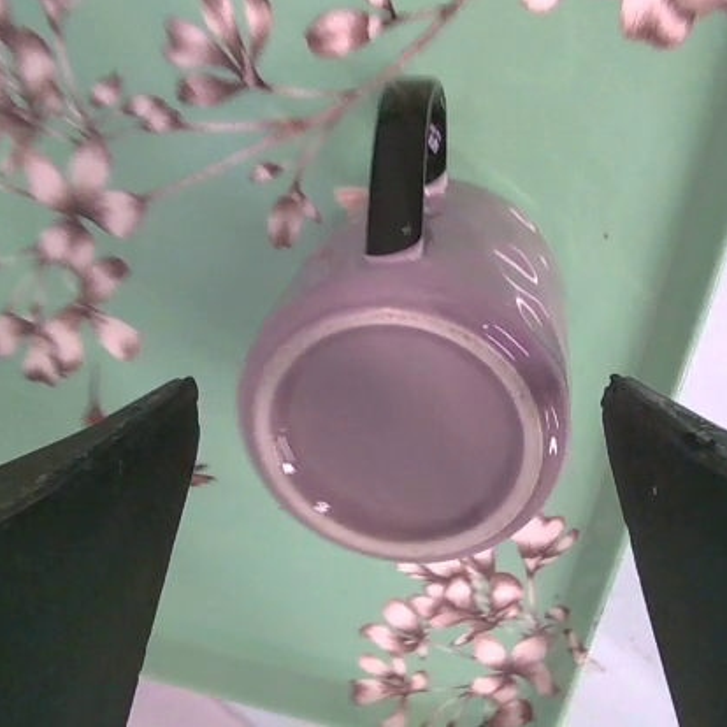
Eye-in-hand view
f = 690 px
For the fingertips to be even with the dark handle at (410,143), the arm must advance 47 millimeters.
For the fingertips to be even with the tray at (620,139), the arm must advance 95 millimeters.
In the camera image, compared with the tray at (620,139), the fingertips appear lower.
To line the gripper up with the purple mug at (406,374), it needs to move 1 millimeter right.
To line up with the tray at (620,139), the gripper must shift right.
